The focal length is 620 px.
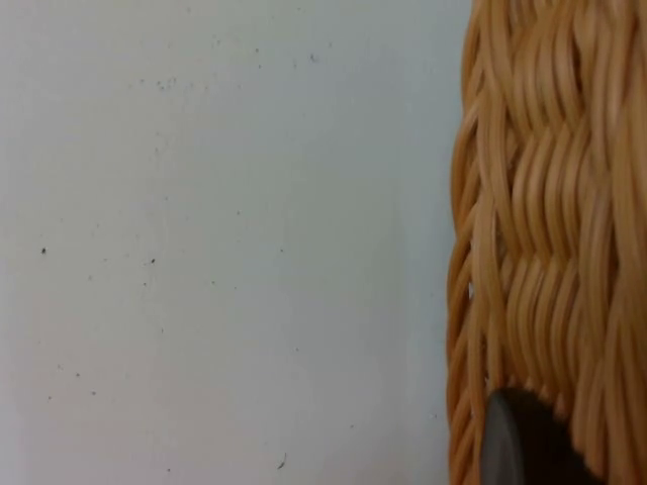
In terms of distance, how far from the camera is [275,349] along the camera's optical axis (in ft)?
0.724

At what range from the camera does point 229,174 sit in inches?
8.25

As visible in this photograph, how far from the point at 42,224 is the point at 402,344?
14.1cm

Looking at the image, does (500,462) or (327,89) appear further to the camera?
(327,89)

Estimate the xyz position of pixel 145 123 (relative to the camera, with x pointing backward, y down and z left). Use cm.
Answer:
(-19.4, -4.1, 5.7)

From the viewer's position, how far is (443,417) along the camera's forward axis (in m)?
0.266

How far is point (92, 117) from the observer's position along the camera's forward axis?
186 millimetres

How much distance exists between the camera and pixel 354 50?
235 millimetres

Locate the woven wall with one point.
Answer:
[546,222]

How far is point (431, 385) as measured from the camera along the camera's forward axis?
261mm

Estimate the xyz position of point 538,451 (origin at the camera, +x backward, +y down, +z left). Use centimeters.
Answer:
(-8.7, 2.8, -2.9)

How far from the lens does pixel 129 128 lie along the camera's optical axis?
192 mm

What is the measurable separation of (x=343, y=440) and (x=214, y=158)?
11.6 centimetres

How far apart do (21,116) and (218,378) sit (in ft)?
0.329

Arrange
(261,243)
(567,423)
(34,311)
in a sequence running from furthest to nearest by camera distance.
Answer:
(261,243) > (34,311) > (567,423)

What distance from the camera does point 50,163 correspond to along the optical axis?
0.180 m

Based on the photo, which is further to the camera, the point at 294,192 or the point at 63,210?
the point at 294,192
